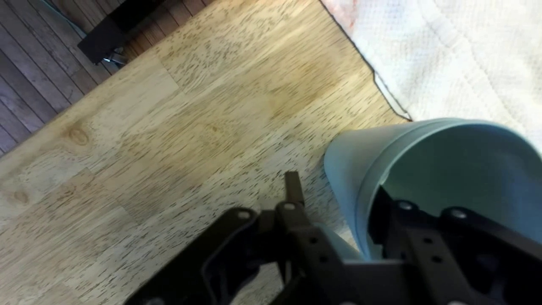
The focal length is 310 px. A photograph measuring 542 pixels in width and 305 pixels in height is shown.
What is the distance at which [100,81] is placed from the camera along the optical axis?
3.556 feet

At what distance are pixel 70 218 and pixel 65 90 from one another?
103.2 centimetres

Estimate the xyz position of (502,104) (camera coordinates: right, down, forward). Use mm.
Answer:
(208, -46, 282)

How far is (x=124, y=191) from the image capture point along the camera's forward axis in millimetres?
258

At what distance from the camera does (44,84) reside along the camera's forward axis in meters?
1.069

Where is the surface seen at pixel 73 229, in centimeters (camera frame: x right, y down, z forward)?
(-16.6, 6.2, 25.9)

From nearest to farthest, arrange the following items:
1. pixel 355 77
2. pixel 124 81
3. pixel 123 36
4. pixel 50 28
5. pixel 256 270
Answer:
pixel 256 270 < pixel 124 81 < pixel 355 77 < pixel 123 36 < pixel 50 28

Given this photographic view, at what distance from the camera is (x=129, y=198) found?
0.853 ft

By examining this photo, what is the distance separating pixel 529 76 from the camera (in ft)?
0.918

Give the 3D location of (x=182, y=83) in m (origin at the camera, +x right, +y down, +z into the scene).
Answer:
(-0.072, -0.057, 0.248)

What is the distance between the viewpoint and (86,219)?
25.9 cm

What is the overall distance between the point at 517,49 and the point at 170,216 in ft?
1.103

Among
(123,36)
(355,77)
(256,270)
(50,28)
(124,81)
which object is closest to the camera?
(256,270)

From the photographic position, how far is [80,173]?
0.251 meters

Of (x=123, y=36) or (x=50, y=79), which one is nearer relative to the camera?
(x=123, y=36)

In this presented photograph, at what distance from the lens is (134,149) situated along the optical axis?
0.829 ft

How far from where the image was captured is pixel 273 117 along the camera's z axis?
262 mm

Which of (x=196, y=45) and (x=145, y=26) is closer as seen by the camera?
(x=196, y=45)

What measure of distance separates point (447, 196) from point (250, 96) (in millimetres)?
161

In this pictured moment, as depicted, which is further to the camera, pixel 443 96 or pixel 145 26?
pixel 145 26

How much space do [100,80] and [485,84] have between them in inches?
45.13

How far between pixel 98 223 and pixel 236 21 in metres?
0.201

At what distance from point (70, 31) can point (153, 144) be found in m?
1.059
